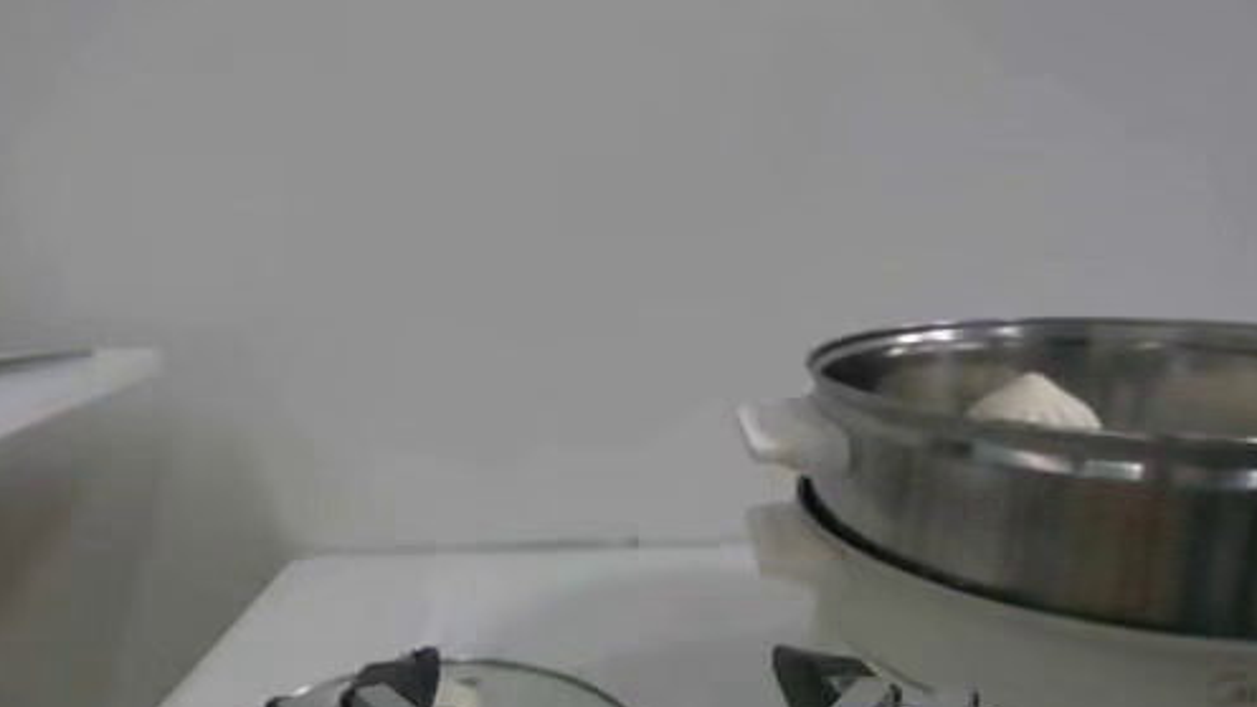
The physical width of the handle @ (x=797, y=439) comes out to 4.9cm.
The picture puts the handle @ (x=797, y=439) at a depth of 39.1cm.
